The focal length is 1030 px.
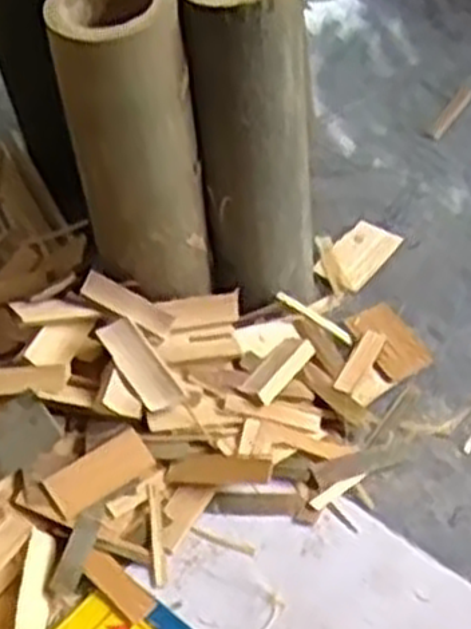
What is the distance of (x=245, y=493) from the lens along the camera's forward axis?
27.59 inches

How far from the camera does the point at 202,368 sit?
745mm

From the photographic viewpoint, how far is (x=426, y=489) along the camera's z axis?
2.341ft

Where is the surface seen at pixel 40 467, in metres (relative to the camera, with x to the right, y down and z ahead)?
(-0.134, 0.106, 0.699)

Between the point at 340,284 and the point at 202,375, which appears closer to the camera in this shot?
the point at 202,375

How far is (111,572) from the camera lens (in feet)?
2.208

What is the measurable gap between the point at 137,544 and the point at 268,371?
16.4 cm

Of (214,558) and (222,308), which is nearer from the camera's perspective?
(214,558)

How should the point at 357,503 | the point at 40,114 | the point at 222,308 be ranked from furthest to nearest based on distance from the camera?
the point at 40,114 → the point at 222,308 → the point at 357,503

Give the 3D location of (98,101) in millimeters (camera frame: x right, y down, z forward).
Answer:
(-84, -129, 643)

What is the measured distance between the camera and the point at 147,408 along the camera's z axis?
2.325 feet

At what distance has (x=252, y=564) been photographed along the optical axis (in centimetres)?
67.3

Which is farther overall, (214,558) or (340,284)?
(340,284)

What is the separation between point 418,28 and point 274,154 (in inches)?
17.13

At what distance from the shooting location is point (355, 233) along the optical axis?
874 mm

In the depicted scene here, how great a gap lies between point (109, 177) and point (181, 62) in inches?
3.42

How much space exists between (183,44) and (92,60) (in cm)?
6.7

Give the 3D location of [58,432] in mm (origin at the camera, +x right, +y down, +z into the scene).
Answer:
(-122, 81, 699)

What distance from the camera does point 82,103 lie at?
2.139 feet

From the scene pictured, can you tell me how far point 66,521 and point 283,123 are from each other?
306 mm

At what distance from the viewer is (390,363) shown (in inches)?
30.76

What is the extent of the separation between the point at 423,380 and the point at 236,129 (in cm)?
23.6

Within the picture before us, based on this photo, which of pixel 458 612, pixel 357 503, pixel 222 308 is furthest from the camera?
pixel 222 308
